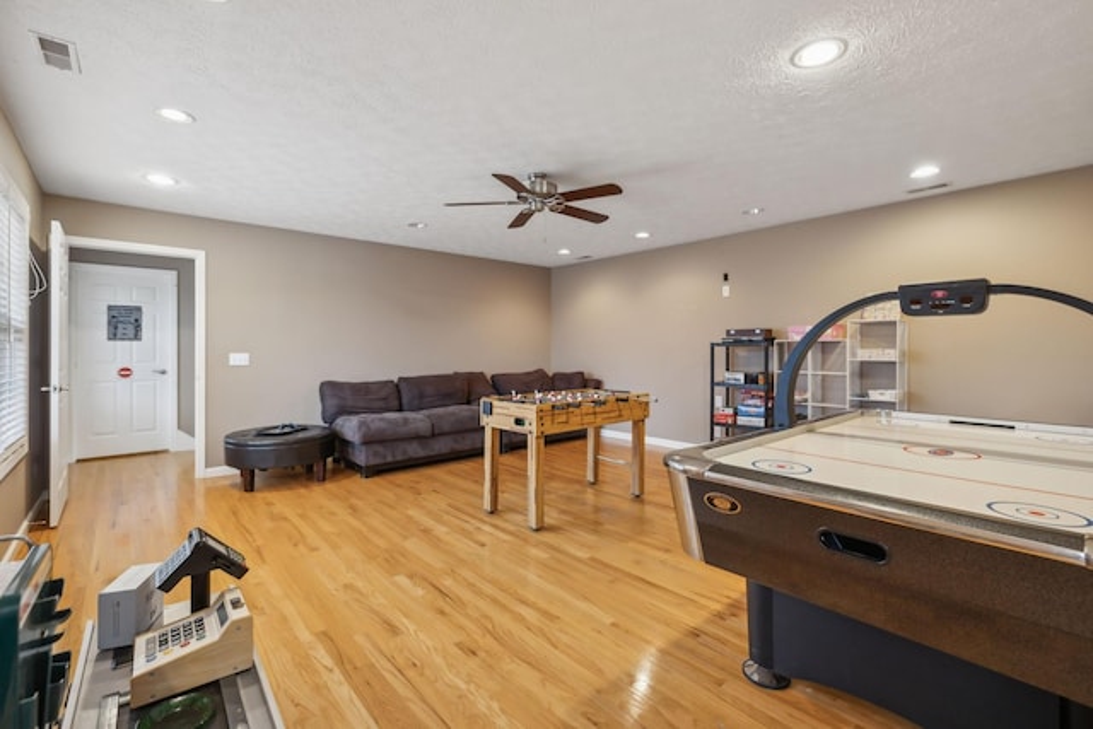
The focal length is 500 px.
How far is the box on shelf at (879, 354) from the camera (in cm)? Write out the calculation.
Edge pixels: (856, 354), (897, 355)
Real span ~ 36.4 cm
Apparent span = sqrt((897 - 856)**2 + (355 - 354)**2) = 41 px
Depth = focal length * real span / apparent span = 500 * 36.4 / 41 = 443.9 cm
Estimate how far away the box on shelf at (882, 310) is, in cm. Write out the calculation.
Edge pixels: (857, 317), (900, 310)
Real span ~ 38.2 cm
Apparent span = sqrt((900 - 857)**2 + (317 - 310)**2) = 44 px
Depth = focal length * real span / apparent span = 500 * 38.2 / 44 = 434.1 cm
